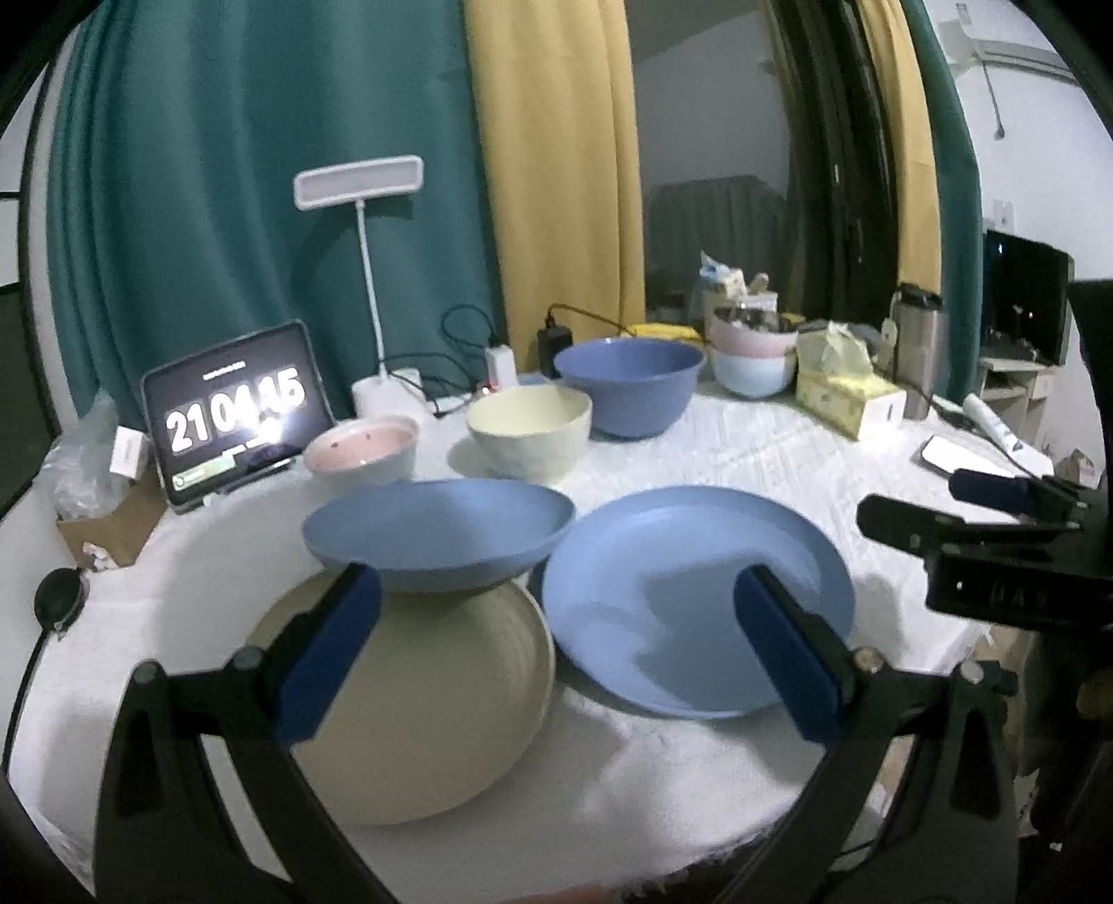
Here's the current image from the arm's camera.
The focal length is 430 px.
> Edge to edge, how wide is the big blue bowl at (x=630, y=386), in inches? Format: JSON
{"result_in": 5}
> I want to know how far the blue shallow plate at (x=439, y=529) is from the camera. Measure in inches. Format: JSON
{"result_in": 13}
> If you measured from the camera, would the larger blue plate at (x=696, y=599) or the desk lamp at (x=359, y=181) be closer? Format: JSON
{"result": "larger blue plate"}
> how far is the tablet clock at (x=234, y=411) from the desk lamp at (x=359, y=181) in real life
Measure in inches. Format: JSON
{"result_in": 12}
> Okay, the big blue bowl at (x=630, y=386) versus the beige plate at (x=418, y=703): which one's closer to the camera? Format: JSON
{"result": "beige plate"}
